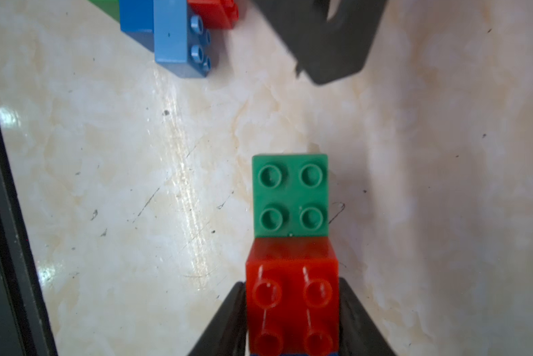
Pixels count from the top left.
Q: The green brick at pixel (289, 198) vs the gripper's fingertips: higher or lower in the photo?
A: Higher.
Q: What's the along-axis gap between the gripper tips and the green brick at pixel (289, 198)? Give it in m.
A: 0.02 m.
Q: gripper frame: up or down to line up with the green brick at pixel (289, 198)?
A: Up.
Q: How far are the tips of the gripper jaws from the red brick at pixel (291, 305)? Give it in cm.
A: 1 cm.
